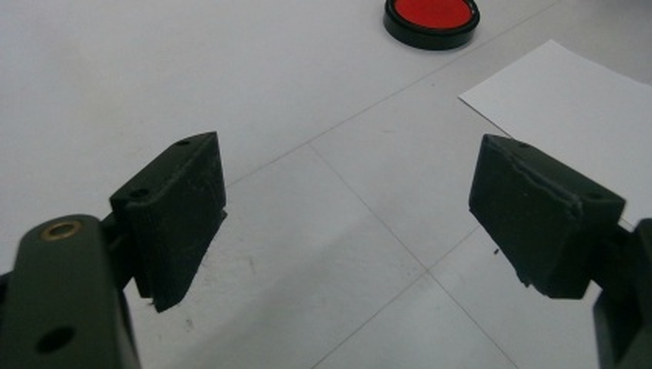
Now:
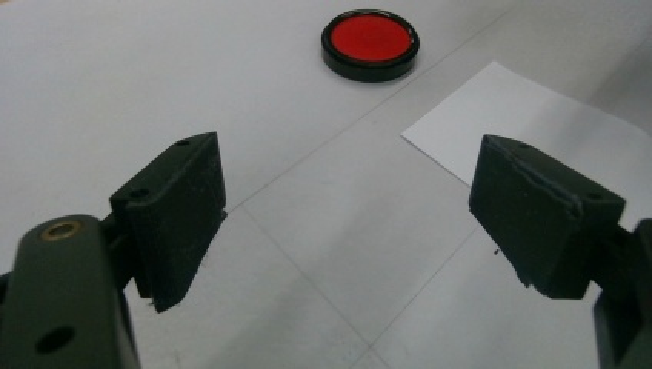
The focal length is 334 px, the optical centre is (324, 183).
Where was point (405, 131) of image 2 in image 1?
[462, 94]
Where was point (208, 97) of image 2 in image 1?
[276, 50]
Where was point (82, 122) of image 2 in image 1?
[161, 61]
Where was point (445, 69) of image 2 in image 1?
[502, 43]
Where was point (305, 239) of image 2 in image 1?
[368, 177]
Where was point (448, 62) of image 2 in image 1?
[506, 37]
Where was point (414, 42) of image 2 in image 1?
[475, 14]
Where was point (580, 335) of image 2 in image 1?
hidden
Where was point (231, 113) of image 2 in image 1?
[298, 64]
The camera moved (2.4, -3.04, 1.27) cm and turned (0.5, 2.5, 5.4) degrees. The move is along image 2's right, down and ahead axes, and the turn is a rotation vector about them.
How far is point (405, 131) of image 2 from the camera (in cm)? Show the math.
Match in image 1: (462, 94)
Lens distortion: small
Without the rotation = (462, 94) rotated by (-0.5, -2.5, -5.4) degrees = (436, 87)
Shift in y = 87 − 131 = -44 px
Pixels from centre = 87 − 183 = -96 px
Depth = (focal length × move down − pixels from centre × move ahead) ÷ shift = (334 × (-3.04) − (-96) × 1.27) ÷ (-44) = (-1015.36 − (-121.92)) ÷ (-44) = -893.44 ÷ (-44) = 20.3 cm
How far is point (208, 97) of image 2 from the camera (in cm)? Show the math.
Match in image 1: (276, 50)
Lens distortion: small
Without the rotation = (276, 50) rotated by (-0.5, -2.5, -5.4) degrees = (249, 58)
Shift in x = 249 − 208 = 41 px
Pixels from centre = 249 − 324 = -75 px
Depth = (focal length × move right − pixels from centre × move ahead) ÷ shift = (334 × 2.4 − (-75) × 1.27) ÷ 41 = (801.6 − (-95.25)) ÷ 41 = 896.85 ÷ 41 = 21.9 cm
